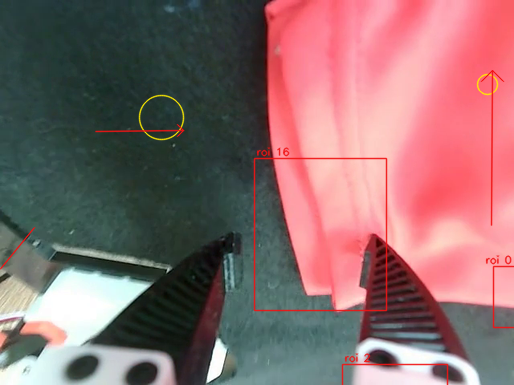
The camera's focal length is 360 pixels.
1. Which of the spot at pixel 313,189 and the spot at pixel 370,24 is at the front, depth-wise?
spot at pixel 370,24
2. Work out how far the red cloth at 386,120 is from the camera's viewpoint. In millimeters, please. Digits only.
108
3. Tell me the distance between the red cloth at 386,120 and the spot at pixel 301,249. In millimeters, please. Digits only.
61
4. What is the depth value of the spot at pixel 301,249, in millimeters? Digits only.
144
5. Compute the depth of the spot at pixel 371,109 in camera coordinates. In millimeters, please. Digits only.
106
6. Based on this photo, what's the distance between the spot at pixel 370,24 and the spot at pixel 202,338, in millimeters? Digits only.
91
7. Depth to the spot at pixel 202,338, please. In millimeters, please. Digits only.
93
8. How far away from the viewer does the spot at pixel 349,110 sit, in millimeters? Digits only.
107
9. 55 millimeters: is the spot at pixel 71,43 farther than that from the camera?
Yes.
